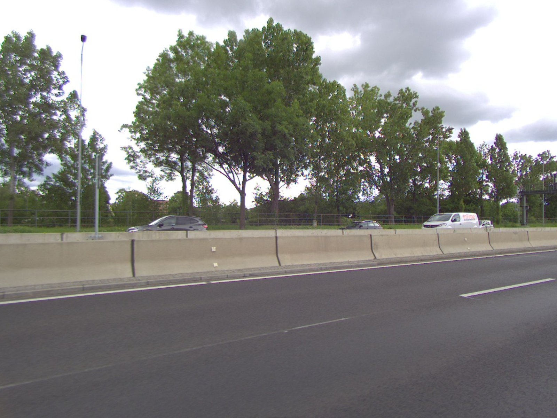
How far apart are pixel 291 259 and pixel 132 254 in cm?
393

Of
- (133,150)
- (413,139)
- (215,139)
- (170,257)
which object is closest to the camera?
(170,257)

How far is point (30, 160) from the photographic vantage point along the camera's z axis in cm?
2895

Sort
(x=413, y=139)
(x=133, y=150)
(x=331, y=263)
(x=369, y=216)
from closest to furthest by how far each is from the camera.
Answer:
1. (x=331, y=263)
2. (x=133, y=150)
3. (x=413, y=139)
4. (x=369, y=216)

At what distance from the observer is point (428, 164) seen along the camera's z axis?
53.9 m

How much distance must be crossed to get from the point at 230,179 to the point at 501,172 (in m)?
45.0

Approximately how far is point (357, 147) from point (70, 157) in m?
31.1

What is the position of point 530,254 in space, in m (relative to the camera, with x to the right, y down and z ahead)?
(9.17, 1.59, 12.48)

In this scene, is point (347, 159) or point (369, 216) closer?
point (347, 159)

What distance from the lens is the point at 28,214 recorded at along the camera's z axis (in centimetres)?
2812

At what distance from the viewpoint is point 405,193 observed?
52667 mm

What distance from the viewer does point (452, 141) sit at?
56383mm

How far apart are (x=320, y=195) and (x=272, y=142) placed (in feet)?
53.8

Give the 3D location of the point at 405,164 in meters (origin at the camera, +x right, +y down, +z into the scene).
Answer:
(18.14, -6.11, 48.98)

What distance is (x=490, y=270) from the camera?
9.04 metres

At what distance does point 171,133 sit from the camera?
68.8ft

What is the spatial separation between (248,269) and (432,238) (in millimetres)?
7839

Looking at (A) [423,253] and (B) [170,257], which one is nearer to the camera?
(B) [170,257]

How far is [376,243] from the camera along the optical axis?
11.0 m

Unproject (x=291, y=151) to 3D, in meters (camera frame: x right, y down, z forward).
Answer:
(0.94, -4.09, 25.24)

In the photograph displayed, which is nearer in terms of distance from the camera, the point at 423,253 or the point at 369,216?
the point at 423,253

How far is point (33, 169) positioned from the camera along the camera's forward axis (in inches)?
1165

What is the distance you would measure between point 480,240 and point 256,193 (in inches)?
1171
